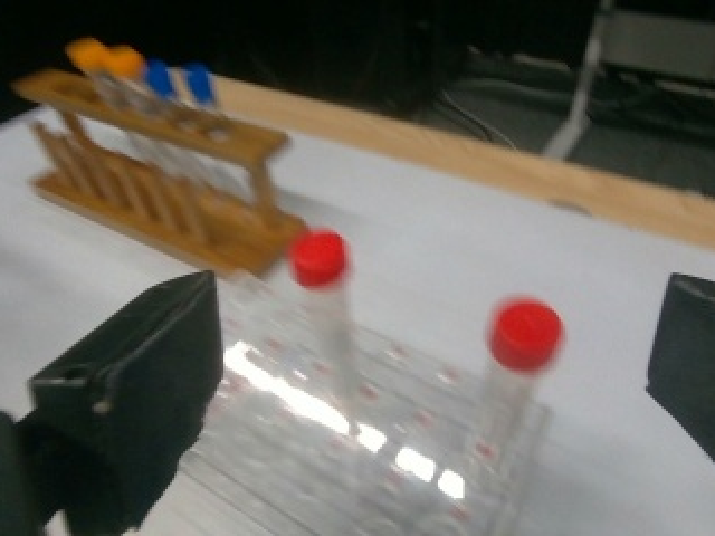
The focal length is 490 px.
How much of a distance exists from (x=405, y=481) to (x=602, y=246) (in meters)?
0.254

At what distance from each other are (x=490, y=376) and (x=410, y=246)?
0.683ft

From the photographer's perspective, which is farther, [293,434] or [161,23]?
[161,23]

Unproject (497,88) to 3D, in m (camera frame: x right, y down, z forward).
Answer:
(0.559, -0.719, 1.907)

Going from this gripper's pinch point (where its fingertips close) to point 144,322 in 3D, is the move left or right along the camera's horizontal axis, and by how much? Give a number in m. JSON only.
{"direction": "left", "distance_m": 0.046}

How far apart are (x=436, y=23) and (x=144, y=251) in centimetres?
139.2

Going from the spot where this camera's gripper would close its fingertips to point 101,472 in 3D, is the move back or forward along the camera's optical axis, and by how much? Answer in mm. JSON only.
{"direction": "back", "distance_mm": 50}

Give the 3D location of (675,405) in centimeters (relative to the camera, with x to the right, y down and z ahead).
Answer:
(5.6, 2.4, 8.2)

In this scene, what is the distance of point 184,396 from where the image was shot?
7.7cm

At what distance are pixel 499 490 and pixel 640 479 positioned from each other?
0.370 feet

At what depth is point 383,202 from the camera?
1.298 feet

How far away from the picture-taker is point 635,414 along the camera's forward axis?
249 millimetres

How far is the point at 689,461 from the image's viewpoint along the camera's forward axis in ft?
0.751

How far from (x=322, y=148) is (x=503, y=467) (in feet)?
1.179

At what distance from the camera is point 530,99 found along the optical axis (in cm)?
183.0

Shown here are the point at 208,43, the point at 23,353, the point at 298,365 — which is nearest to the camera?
the point at 298,365

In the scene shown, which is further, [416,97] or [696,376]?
[416,97]

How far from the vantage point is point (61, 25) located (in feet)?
3.522

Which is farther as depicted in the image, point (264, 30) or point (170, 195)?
point (264, 30)

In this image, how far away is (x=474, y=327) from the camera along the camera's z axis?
29.8 cm

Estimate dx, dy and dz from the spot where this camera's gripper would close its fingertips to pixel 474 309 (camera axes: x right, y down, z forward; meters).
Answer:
(0.060, 0.020, 0.197)

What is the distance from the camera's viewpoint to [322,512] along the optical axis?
16.2cm

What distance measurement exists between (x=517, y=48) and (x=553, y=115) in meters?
0.475

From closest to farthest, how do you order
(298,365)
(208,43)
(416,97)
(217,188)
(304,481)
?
(304,481), (298,365), (217,188), (208,43), (416,97)

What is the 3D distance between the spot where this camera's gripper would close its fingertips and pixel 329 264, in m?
0.059

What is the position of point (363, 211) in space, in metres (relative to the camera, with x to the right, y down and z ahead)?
(0.005, -0.046, 0.389)

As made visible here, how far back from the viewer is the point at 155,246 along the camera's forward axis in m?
0.367
